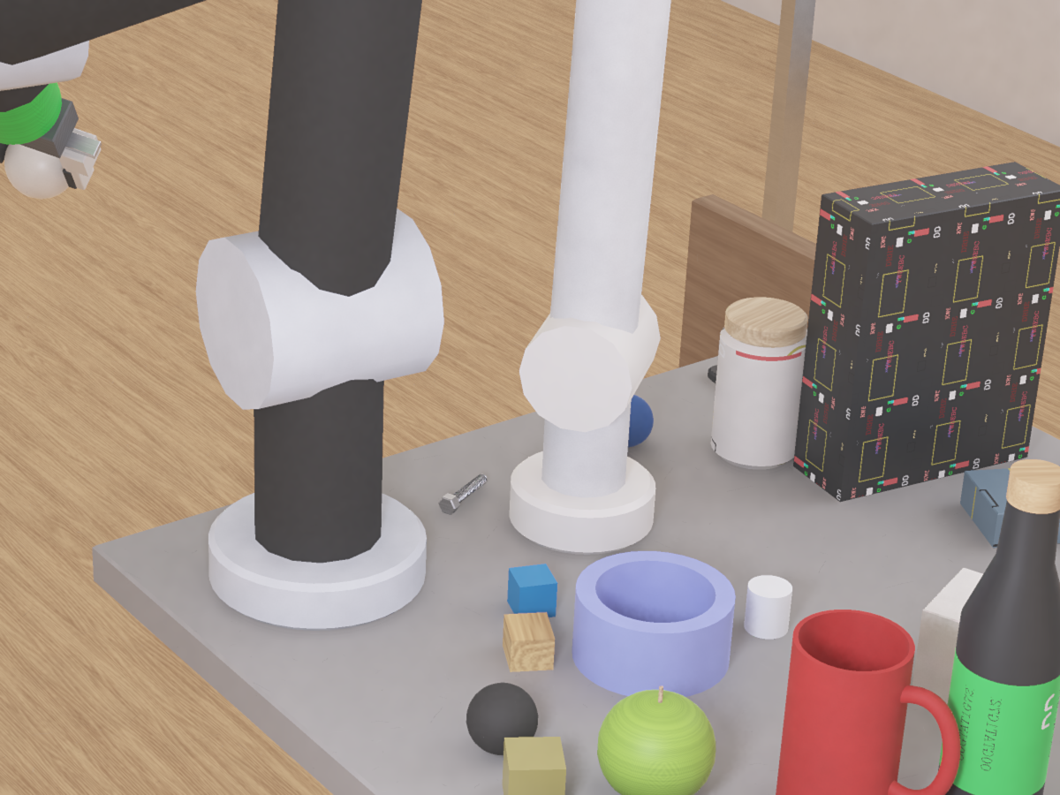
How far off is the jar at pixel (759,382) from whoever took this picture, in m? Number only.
1.73

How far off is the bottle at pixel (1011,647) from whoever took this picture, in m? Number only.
1.29

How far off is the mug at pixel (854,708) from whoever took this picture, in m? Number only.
1.32

